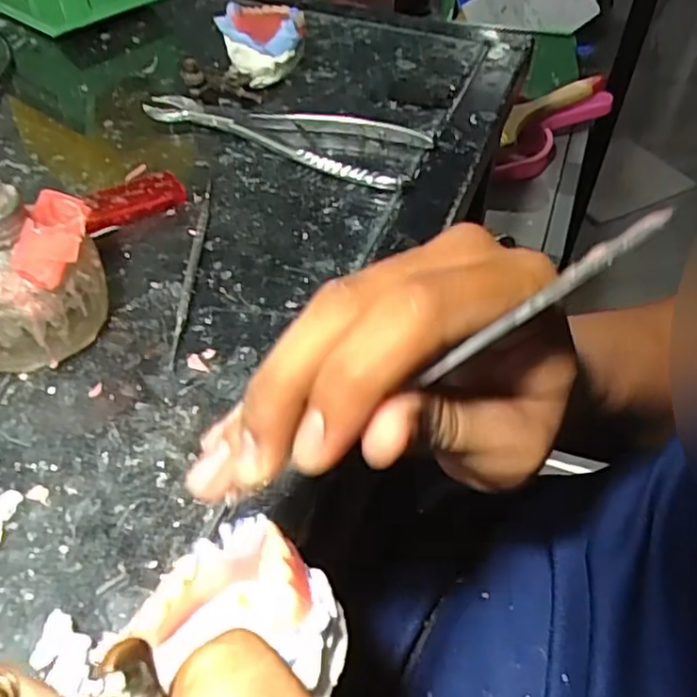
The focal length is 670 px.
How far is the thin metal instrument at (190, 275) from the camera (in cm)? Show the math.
Edges: (211, 182), (169, 371)
Real size across the view ≈ 10.4 cm
Apparent size = √((211 - 169)² + (371 - 182)²) = 194 px
Distance from the camera = focal length × real size / apparent size = 670 × 10.4 / 194 = 35.9 cm
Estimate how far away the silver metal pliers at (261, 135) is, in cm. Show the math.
Edges: (155, 97), (427, 149)
Real size across the view ≈ 18.6 cm
Apparent size = √((427 - 155)² + (149 - 97)²) = 277 px
Distance from the camera = focal length × real size / apparent size = 670 × 18.6 / 277 = 45.0 cm
